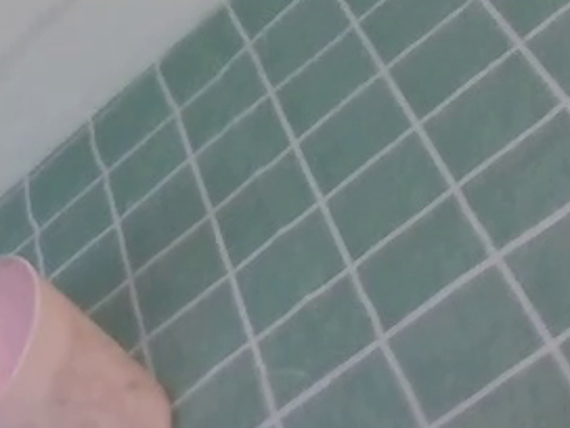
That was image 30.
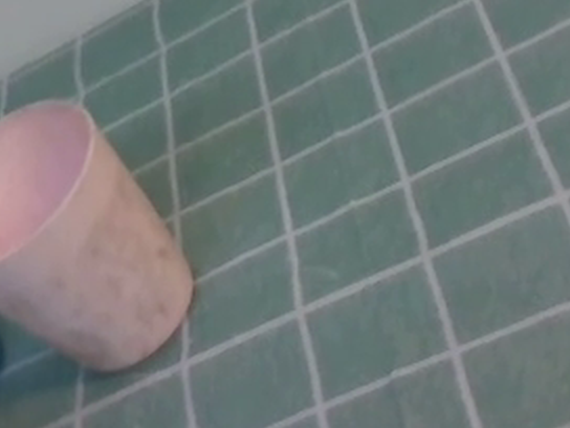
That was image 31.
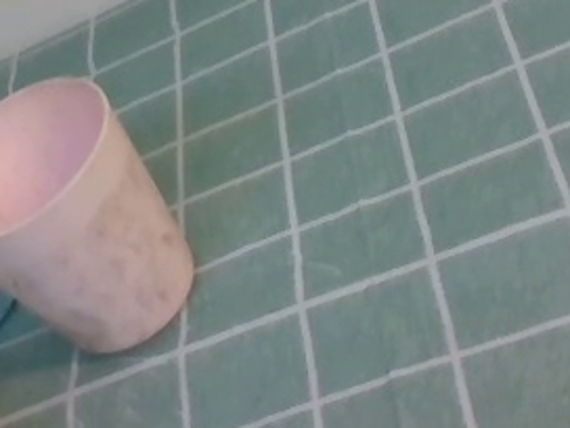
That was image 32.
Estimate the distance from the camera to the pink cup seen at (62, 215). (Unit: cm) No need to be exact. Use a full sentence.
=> The pink cup seen at (62, 215) is at a depth of 40 cm.
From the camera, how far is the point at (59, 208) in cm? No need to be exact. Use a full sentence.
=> From the lens, the point at (59, 208) is about 40 cm away.
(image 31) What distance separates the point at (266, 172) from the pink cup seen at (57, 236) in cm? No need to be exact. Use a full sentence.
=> The Euclidean distance from the point at (266, 172) to the pink cup seen at (57, 236) measures 11 cm.
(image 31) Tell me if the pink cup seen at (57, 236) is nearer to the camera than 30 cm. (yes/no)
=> no
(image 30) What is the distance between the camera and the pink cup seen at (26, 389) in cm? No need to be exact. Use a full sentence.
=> The estimated depth of the pink cup seen at (26, 389) from the camera is 41 cm.
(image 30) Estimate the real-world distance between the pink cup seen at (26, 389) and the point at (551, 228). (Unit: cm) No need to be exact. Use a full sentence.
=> Measured point to point, the pink cup seen at (26, 389) and the point at (551, 228) are 18 cm apart.
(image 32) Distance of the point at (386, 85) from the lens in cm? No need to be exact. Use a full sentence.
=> The depth of the point at (386, 85) is 48 cm.
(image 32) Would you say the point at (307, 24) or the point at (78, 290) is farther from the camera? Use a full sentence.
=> From the camera's viewpoint, the farther of the point at (307, 24) and the point at (78, 290) is the point at (307, 24).
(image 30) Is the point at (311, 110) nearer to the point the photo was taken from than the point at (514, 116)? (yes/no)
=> no
